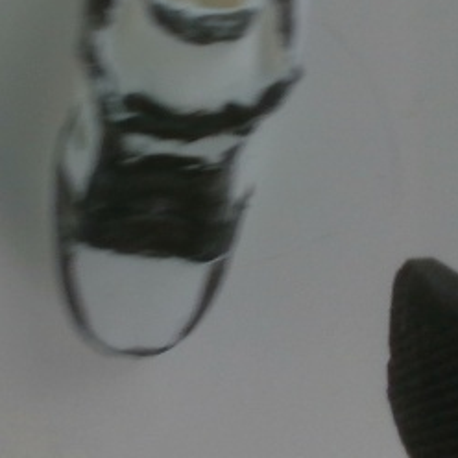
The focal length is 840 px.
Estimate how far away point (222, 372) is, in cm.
27.5
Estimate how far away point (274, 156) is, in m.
0.249
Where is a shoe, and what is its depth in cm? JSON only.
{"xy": [181, 183], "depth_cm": 20.3}
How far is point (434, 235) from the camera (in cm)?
25.5
